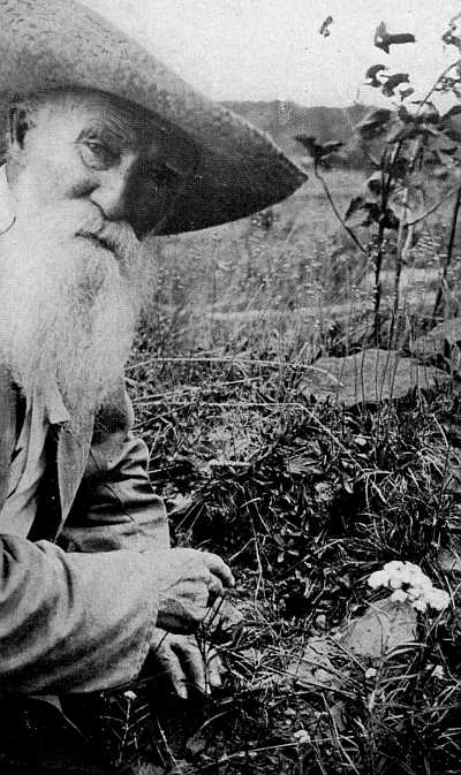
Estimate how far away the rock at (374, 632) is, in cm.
222.7
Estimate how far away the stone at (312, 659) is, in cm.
218.0
